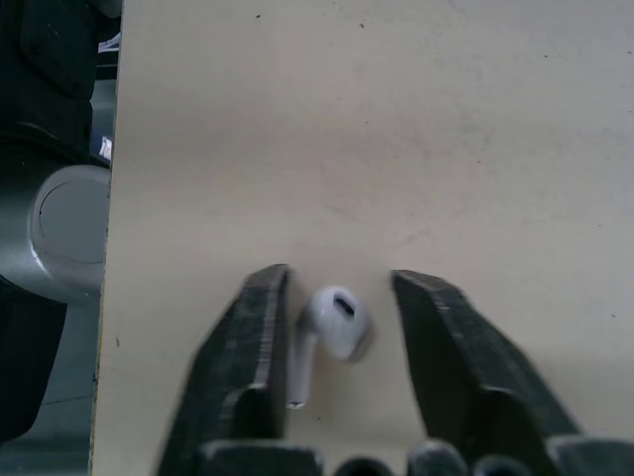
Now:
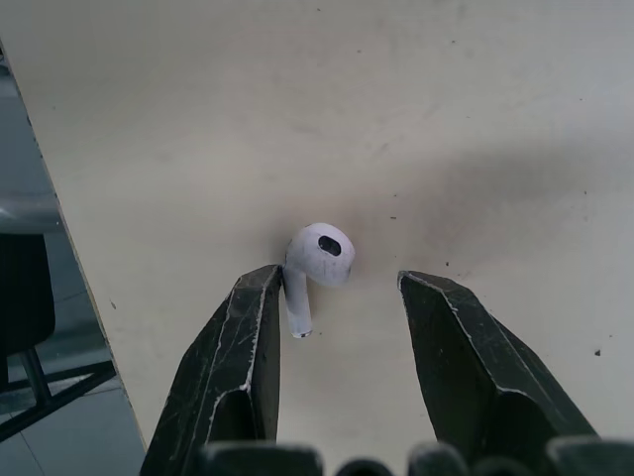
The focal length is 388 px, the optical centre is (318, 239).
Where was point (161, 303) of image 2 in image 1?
[165, 339]
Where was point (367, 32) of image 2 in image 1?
[403, 132]
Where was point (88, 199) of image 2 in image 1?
[133, 228]
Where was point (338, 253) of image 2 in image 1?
[351, 319]
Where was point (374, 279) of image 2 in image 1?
[386, 354]
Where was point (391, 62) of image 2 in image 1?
[422, 158]
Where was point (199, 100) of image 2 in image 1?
[253, 163]
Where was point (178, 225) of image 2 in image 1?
[205, 264]
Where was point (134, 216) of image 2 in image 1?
[167, 249]
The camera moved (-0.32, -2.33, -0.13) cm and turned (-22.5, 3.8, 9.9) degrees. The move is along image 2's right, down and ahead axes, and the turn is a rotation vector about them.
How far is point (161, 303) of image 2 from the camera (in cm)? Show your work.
Match in image 1: (165, 339)
Lens distortion: small
Without the rotation = (165, 339) rotated by (22.5, -3.8, -9.9) degrees = (147, 212)
Shift in y = 212 - 303 = -91 px
Pixels from centre = 212 - 239 = -27 px
Depth = (focal length × move down - pixels from centre × move ahead) / shift = (388 × (-2.33) - (-27) × (-0.13)) / (-91) = (-904.04 - 3.51) / (-91) = -907.55 / (-91) = 10.0 cm
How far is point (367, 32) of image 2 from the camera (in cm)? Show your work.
Match in image 1: (403, 132)
Lens distortion: small
Without the rotation = (403, 132) rotated by (22.5, -3.8, -9.9) degrees = (353, -75)
Shift in y = -75 - 32 = -107 px
Pixels from centre = -75 - 239 = -314 px
Depth = (focal length × move down - pixels from centre × move ahead) / shift = (388 × (-2.33) - (-314) × (-0.13)) / (-107) = (-904.04 - 40.82) / (-107) = -944.86 / (-107) = 8.8 cm
